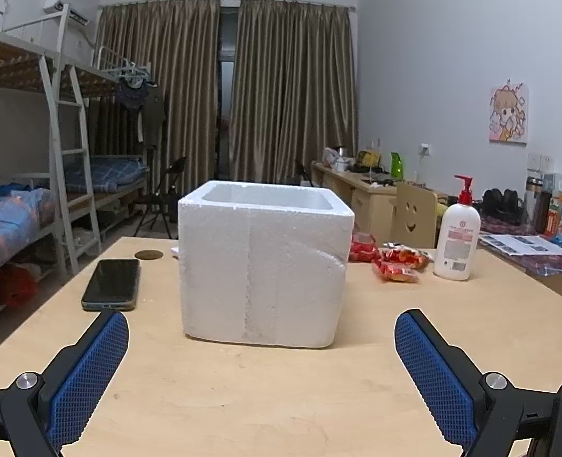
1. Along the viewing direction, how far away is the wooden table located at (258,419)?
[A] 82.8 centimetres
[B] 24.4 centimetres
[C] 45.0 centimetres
B
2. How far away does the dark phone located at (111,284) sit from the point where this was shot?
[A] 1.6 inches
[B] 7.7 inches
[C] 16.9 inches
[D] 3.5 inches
C
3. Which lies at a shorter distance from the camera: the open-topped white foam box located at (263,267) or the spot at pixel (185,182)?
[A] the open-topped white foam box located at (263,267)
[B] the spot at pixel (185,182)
A
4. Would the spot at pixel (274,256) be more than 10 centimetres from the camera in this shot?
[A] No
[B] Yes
B
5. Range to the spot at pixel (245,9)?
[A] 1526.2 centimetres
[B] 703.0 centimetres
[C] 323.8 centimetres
C
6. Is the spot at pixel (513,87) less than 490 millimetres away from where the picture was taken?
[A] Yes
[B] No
B
